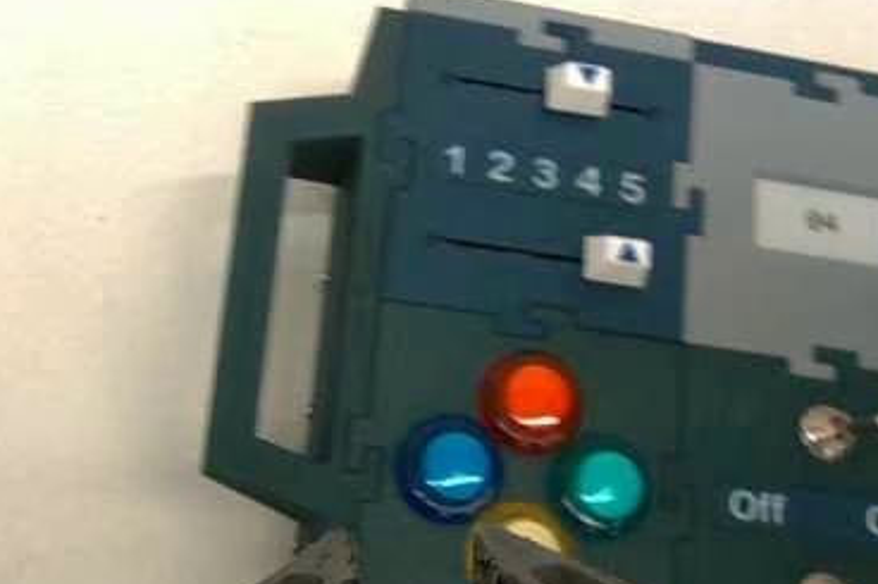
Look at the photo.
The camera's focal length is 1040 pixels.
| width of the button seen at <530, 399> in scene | 0.03m. |
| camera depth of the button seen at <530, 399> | 0.31m. |
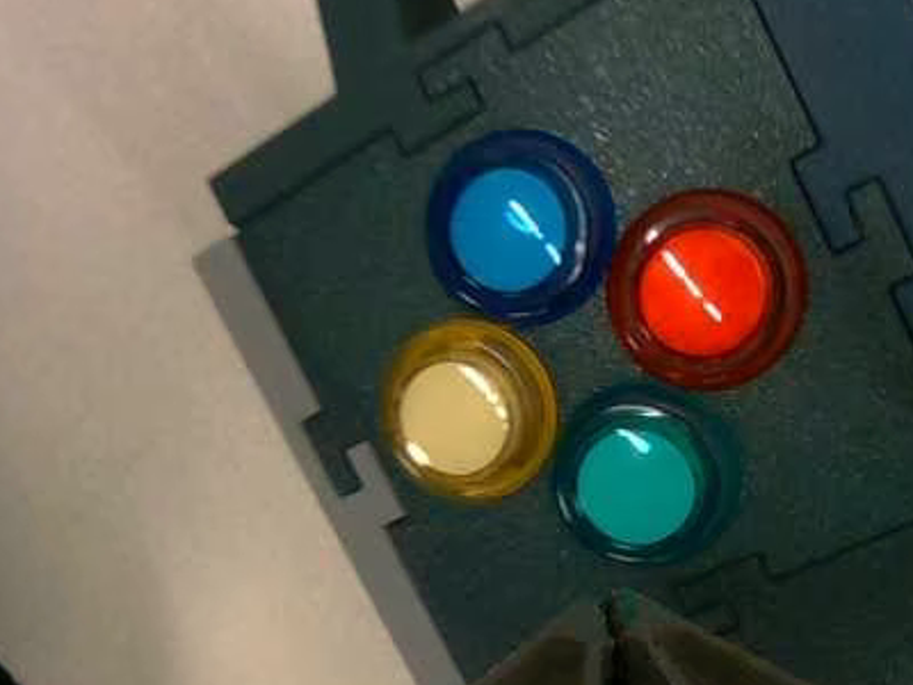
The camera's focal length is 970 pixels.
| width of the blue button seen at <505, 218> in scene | 0.02m. |
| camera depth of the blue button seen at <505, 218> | 0.16m. |
